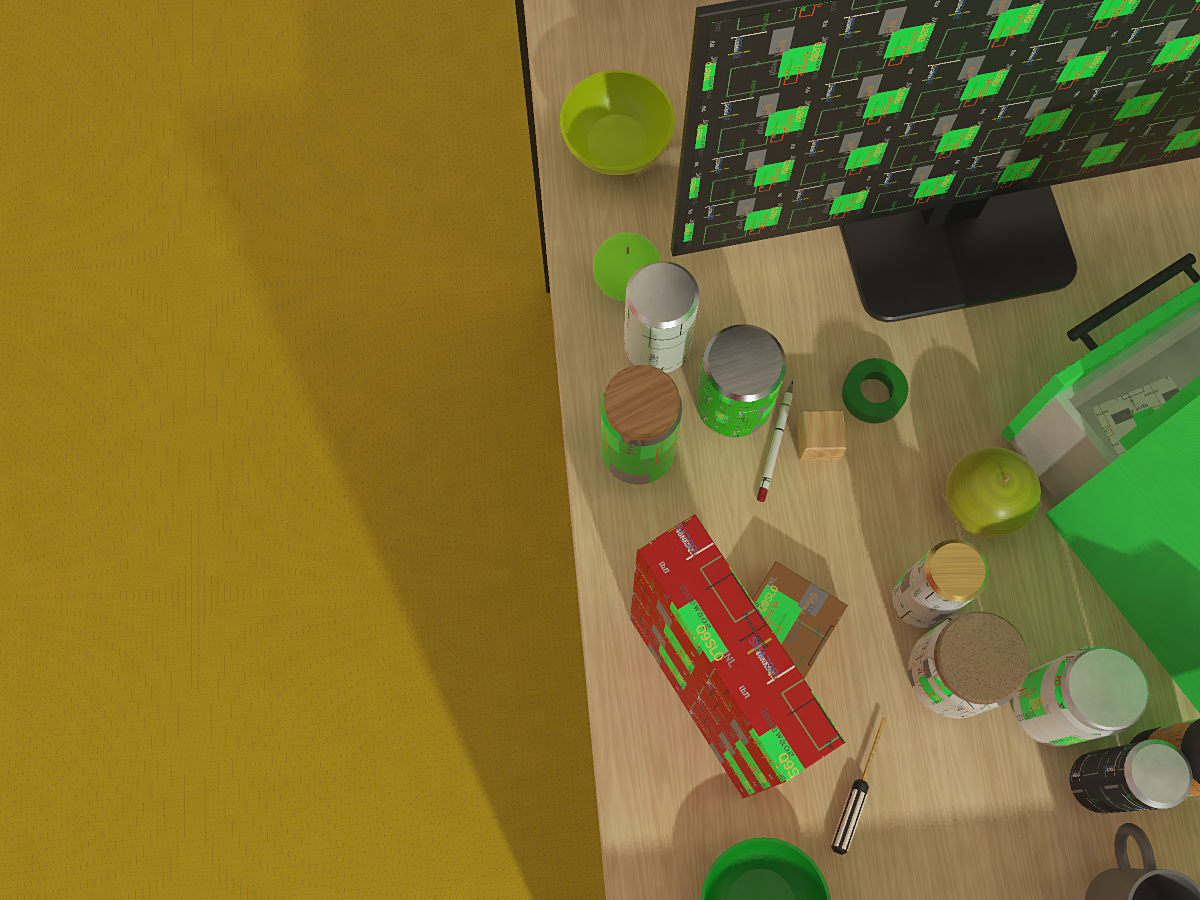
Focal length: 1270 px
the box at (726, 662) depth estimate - 88 cm.
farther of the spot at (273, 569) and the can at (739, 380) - The spot at (273, 569).
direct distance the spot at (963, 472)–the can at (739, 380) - 22 cm.
